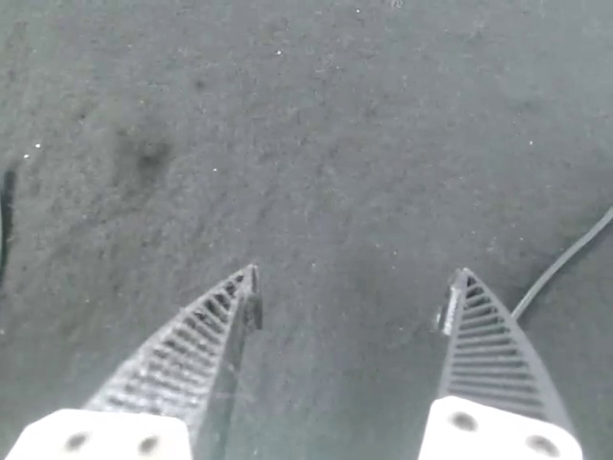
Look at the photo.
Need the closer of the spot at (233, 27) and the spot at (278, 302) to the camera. The spot at (278, 302), by the look of it.
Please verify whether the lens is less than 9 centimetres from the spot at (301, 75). No.
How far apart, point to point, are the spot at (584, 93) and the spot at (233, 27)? ~16.7 centimetres
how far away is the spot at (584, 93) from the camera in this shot Somewhere near 19.5 centimetres.
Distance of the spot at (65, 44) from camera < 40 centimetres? Yes.
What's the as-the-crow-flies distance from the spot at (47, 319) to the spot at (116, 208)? 5.2 centimetres
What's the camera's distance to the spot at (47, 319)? Roughly 17.4 centimetres.
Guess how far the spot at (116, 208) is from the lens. I'd say 18.8 centimetres.
